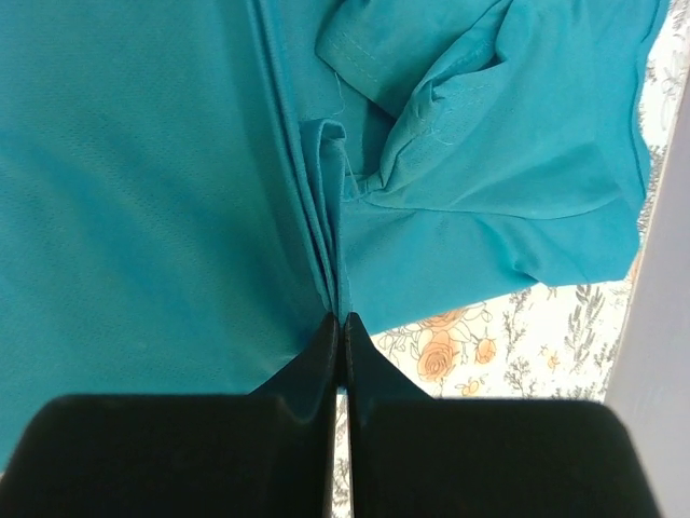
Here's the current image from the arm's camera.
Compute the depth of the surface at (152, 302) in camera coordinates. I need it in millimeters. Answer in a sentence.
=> That's 168 millimeters.
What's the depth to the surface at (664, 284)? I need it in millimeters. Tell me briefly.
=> Depth: 326 millimeters.
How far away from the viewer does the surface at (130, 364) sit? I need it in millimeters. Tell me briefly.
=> 168 millimeters, roughly.
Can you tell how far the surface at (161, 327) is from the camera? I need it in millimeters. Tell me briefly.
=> Somewhere near 171 millimeters.
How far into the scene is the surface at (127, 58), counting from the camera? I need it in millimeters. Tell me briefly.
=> Looks like 148 millimeters.
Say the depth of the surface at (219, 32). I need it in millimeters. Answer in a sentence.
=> It's roughly 154 millimeters from the lens.
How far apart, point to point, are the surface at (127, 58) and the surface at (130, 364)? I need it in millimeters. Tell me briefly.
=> Straight line: 115 millimeters.
